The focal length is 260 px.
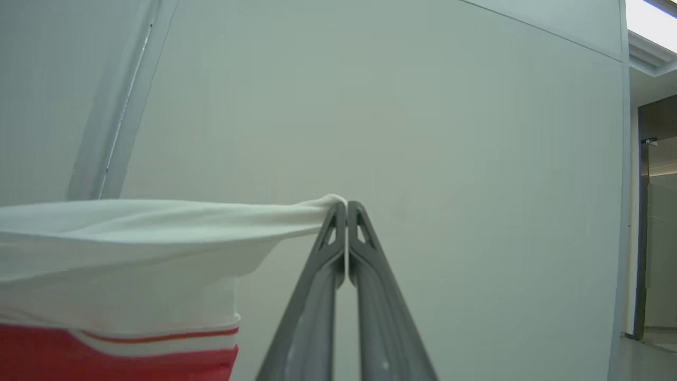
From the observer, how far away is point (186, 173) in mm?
412

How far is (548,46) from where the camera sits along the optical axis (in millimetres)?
551

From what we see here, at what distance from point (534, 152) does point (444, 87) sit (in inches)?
9.15

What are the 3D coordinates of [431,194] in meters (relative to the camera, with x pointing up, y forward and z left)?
(-0.009, 0.479, -0.174)

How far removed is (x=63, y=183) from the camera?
38.6 centimetres

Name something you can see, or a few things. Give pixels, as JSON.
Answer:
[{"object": "dark doorway", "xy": [656, 221]}]

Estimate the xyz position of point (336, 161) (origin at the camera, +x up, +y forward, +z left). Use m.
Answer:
(0.049, 0.454, 0.000)

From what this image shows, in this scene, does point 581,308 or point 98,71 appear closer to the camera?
point 98,71

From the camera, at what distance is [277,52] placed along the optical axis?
454mm

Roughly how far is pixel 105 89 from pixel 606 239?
1.002 metres

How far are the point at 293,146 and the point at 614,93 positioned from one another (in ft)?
2.445

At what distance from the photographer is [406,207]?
468 millimetres

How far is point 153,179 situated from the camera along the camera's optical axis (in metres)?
0.405

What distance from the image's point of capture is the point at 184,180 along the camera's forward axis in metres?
0.412

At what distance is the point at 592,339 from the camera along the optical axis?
1.685 feet

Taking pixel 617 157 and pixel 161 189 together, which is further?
pixel 617 157

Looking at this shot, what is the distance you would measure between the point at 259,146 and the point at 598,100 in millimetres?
743
